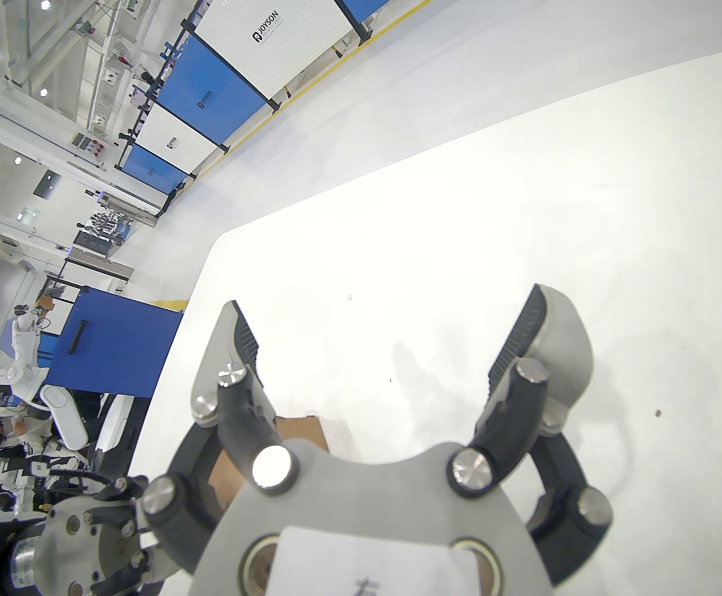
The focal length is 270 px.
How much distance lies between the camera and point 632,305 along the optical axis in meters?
0.16

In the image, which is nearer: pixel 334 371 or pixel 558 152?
pixel 558 152

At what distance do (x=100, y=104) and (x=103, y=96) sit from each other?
15.7 cm

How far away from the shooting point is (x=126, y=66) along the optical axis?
11.463 ft

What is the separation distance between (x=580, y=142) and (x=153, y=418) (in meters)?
0.79

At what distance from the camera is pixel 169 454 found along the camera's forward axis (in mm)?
426

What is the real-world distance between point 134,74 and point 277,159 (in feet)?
10.67

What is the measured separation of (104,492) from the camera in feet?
0.53

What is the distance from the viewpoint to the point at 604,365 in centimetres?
15.5

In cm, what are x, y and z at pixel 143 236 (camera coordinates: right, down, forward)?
(-404.0, -91.4, 470.1)

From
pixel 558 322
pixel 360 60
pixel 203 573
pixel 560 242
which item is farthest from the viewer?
pixel 360 60

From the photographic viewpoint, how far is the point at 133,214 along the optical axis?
4376 millimetres

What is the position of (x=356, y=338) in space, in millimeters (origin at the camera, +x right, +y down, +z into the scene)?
(-9, 53, 279)

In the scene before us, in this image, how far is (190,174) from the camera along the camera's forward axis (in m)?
4.32

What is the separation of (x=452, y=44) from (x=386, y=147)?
0.74m

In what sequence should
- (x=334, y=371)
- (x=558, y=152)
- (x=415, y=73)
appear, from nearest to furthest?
(x=558, y=152)
(x=334, y=371)
(x=415, y=73)

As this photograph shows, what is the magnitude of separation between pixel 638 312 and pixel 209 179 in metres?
4.70

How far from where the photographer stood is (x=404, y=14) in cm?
204.3

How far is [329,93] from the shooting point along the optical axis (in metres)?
2.38

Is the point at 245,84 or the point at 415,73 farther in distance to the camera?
the point at 245,84

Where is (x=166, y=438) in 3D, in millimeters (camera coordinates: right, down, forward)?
(-355, 270, 455)

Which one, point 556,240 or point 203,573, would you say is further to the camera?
point 556,240

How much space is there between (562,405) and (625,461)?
0.11 meters
